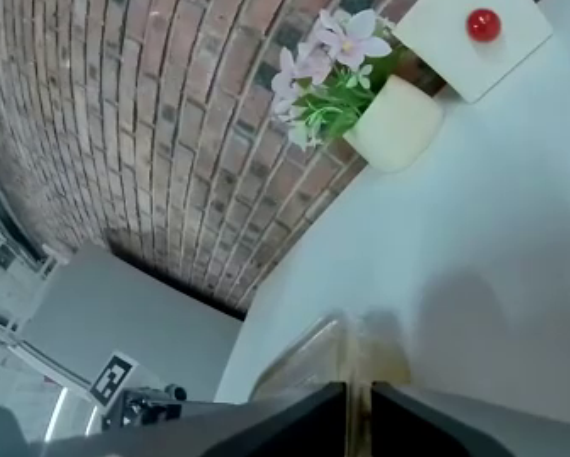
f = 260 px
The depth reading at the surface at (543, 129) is 4.3 inches.
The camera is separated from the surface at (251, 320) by 28.7 inches.
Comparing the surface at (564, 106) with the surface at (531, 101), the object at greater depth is the surface at (531, 101).
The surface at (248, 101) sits 18.3 inches from the camera.
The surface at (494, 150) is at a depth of 5.7 inches.
